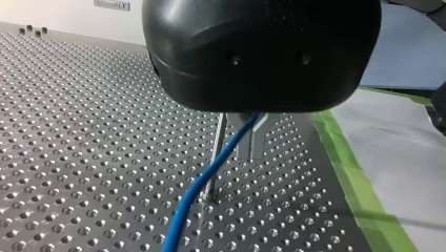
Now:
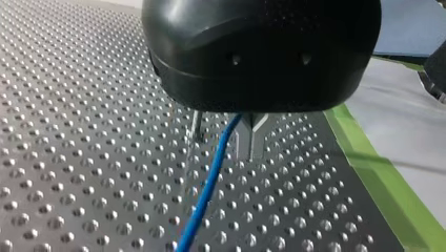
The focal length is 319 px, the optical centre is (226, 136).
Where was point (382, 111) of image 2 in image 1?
[388, 157]
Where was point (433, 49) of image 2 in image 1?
[441, 83]
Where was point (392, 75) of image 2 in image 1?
[399, 111]
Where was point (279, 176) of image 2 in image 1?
[288, 243]
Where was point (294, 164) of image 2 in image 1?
[302, 227]
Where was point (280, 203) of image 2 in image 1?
out of view
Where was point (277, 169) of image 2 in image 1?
[286, 234]
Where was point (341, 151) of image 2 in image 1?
[348, 209]
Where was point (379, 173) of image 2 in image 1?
[386, 234]
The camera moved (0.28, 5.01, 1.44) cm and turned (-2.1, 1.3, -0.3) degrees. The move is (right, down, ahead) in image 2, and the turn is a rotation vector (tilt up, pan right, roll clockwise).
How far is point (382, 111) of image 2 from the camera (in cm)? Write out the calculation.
Same point in image 1: (388, 157)
Lens distortion: small
Without the rotation = (388, 157) rotated by (2.1, -1.3, 0.3) degrees = (379, 146)
Parallax in y = 146 - 111 = 35 px
Pixels from centre = 146 - 136 = 10 px
Depth = (focal length · move down - pixels from centre · move ahead) / parallax = (319 · 5.01 - 10 · 1.44) / 35 = (1598.19 - 14.4) / 35 = 1583.79 / 35 = 45.3 cm
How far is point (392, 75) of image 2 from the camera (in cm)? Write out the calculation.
Same point in image 1: (399, 111)
Lens distortion: small
Without the rotation = (399, 111) rotated by (2.1, -1.3, 0.3) degrees = (390, 100)
Parallax in y = 100 - 75 = 25 px
Pixels from centre = 100 - 136 = -36 px
Depth = (focal length · move down - pixels from centre · move ahead) / parallax = (319 · 5.01 - (-36) · 1.44) / 25 = (1598.19 - (-51.84)) / 25 = 1650.03 / 25 = 66.0 cm
